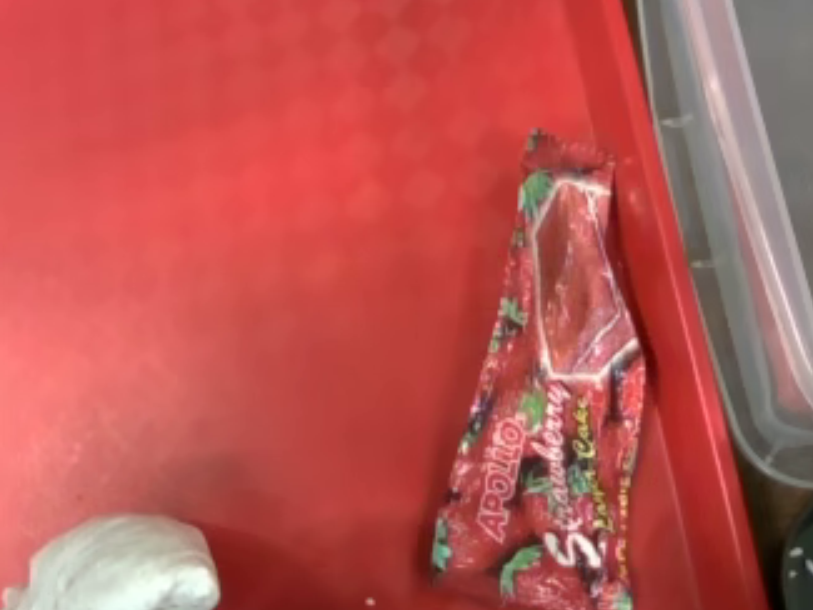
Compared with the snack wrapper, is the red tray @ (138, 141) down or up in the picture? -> Up
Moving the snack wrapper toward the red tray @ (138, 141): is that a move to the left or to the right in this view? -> Left
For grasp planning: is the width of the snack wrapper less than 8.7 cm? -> Yes
